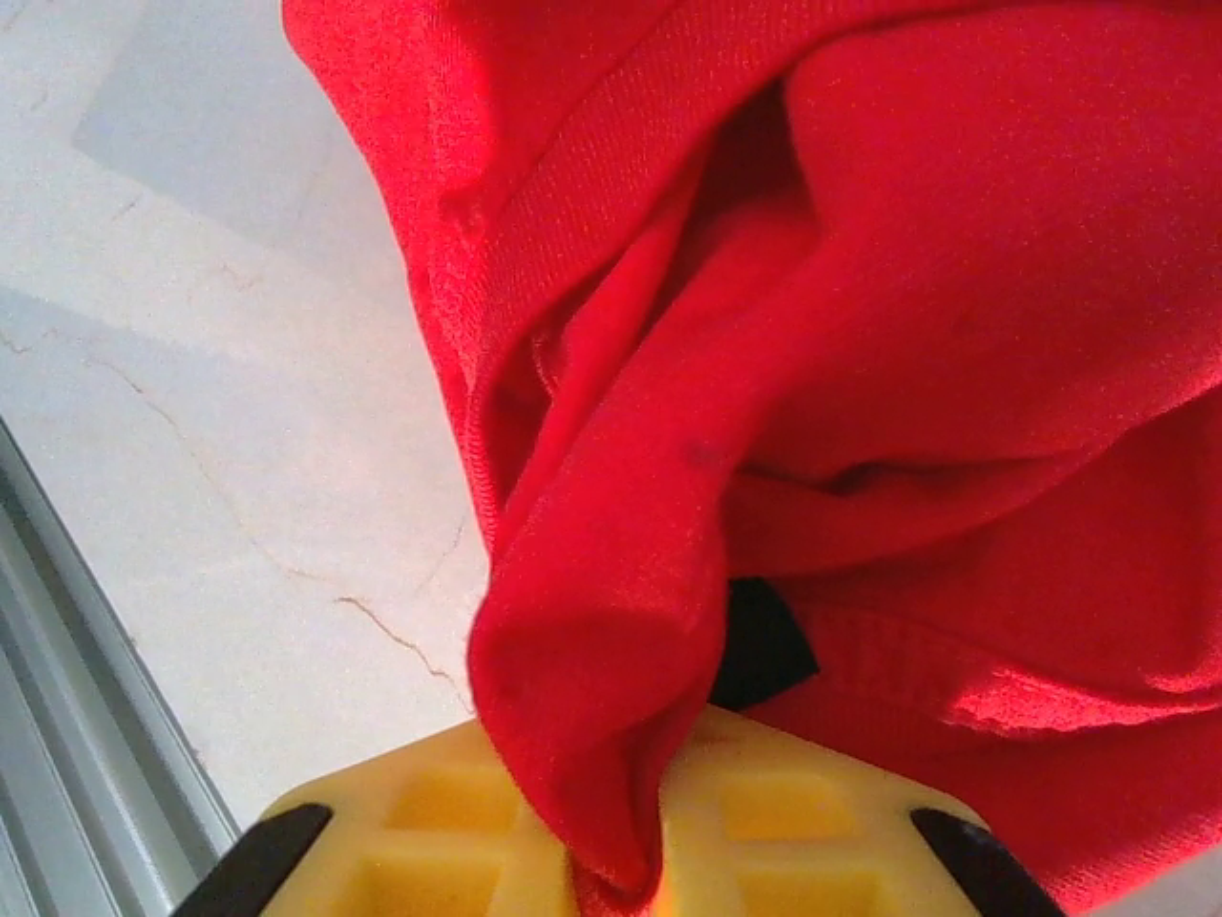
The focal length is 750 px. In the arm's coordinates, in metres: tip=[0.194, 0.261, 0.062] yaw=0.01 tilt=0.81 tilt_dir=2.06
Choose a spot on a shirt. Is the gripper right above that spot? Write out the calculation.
Shirt: at (955, 287)
Where the gripper would land: (735, 697)
Gap right in the picture ≈ 0.043 m
Gap up in the picture ≈ 0.049 m
Picture right, in the arm's axes = (cos(yaw), sin(yaw)) = (cos(0.01), sin(0.01)) = (1.000, 0.010)
Picture up, in the arm's axes = (-sin(yaw), cos(yaw)) = (-0.010, 1.000)
Move = gap right × picture right + gap up × picture up = 0.043 × (1.000, 0.010) + 0.049 × (-0.010, 1.000) = (0.043, 0.049) m
Target = tip + move = (0.194, 0.261) + (0.043, 0.049) = (0.237, 0.310) m
Distance to move = √(0.043² + 0.049²) = 0.065 m
Lined up (within 0.02 m)? 0.065 ≥ 0.02, so no
